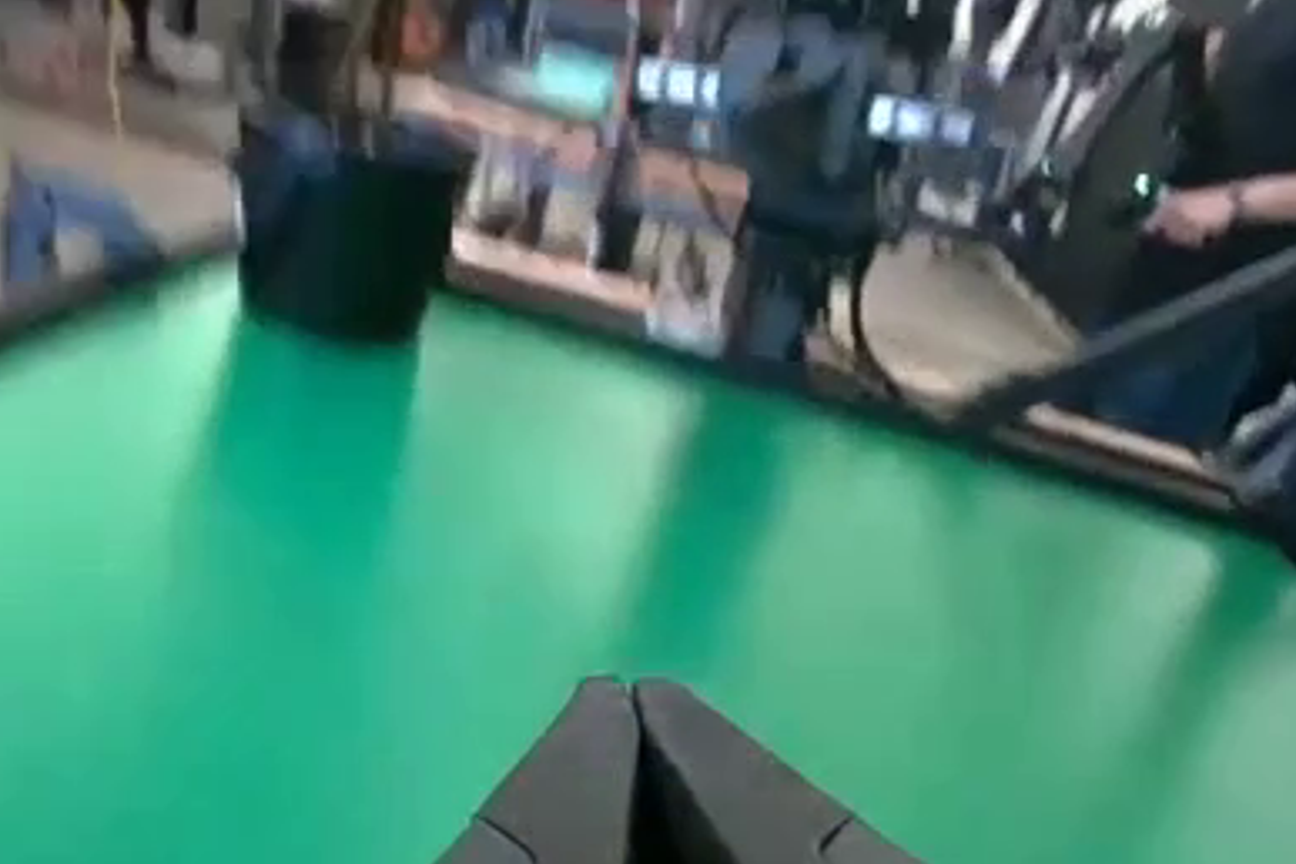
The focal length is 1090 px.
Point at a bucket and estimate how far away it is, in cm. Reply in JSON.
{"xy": [349, 185], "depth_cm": 56.7}
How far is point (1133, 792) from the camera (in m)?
0.402
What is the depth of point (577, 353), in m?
0.698
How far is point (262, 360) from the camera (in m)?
0.566
